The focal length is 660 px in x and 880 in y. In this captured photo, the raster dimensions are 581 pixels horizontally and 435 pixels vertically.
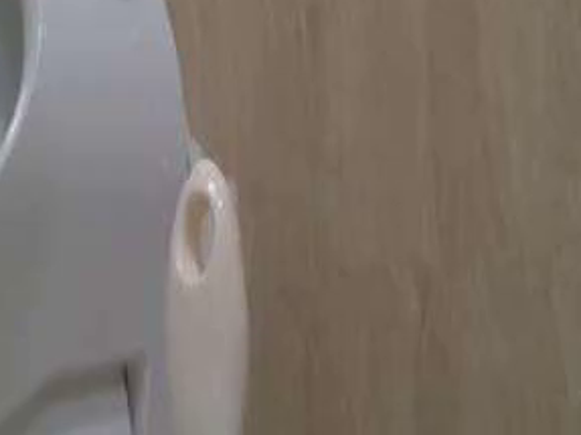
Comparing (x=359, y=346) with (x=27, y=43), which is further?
(x=359, y=346)

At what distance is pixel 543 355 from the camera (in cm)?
56.4

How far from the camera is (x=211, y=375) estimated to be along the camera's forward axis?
0.175 m

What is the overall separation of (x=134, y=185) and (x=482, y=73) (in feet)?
1.240

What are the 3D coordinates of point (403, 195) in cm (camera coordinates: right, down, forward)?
(10.2, -1.5, 64.1)

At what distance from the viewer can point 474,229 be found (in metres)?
0.600

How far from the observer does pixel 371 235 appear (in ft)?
2.167

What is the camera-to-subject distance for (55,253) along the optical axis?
0.283 metres

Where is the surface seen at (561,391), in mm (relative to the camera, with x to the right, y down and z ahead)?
(212, 105, 553)

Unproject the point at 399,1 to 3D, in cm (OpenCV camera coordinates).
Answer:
(9.7, -15.0, 64.3)

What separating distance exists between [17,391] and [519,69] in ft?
1.496

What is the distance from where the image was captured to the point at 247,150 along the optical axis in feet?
2.403

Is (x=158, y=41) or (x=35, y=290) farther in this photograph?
(x=158, y=41)

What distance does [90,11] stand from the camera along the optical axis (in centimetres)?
30.8

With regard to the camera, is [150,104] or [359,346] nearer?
[150,104]

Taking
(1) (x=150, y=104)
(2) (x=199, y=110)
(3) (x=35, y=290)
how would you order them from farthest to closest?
(2) (x=199, y=110), (1) (x=150, y=104), (3) (x=35, y=290)

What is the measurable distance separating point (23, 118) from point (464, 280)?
431 millimetres

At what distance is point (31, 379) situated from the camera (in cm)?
28.3

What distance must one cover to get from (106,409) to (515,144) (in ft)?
1.300

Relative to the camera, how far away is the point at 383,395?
65.3 cm

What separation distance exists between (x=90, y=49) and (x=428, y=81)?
1.278 ft

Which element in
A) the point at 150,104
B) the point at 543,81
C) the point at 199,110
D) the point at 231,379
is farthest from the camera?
the point at 199,110

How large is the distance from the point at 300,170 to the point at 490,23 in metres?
0.207
